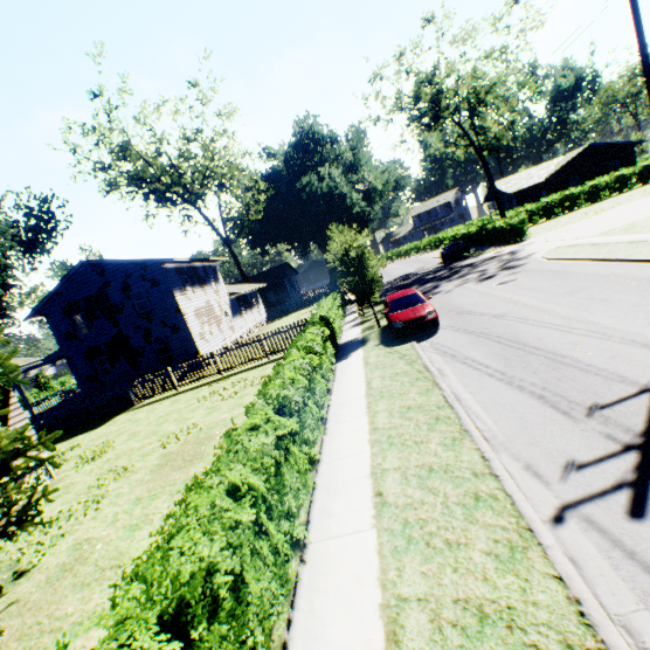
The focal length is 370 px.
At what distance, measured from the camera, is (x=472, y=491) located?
549 centimetres

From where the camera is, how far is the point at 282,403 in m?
7.46

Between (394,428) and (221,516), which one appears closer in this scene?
(221,516)

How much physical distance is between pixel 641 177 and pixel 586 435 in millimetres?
51646

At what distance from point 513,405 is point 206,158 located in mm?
46536

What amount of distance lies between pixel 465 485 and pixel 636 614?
7.81 ft

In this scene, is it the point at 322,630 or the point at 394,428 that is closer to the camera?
the point at 322,630

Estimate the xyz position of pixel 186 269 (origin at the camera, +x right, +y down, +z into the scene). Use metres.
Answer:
(-10.91, -4.32, 29.30)

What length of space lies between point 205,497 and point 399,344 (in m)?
10.9

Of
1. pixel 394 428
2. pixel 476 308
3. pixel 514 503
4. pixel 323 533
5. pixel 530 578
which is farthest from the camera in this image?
pixel 476 308

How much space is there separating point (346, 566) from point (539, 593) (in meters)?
2.30

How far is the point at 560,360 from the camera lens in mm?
8800

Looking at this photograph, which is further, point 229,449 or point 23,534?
point 23,534

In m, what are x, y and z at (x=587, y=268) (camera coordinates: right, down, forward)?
(11.15, -2.38, 16.24)

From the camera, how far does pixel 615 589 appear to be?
3.66 m

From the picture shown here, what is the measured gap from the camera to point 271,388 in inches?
348

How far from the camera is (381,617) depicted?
4.08m

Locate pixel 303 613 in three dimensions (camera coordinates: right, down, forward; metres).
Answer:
(-0.27, 3.54, 4.48)

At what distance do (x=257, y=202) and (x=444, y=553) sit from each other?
53122 millimetres

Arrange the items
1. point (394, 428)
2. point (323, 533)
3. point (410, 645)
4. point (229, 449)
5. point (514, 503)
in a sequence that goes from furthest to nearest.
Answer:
point (394, 428) → point (229, 449) → point (323, 533) → point (514, 503) → point (410, 645)

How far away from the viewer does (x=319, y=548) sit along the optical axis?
5444 millimetres

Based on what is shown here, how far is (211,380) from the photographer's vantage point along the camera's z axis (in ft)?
74.2

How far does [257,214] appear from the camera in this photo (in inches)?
2122
